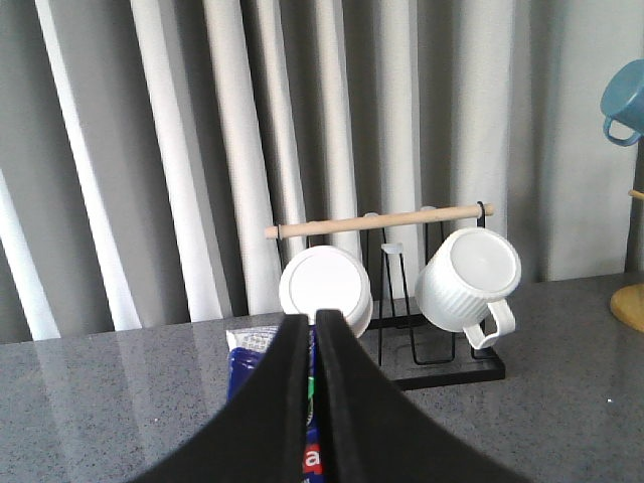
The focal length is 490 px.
The width across the cup near 464,286 works out to 8.1 cm.
The depth at the cup near 464,286 is 45.4 cm.
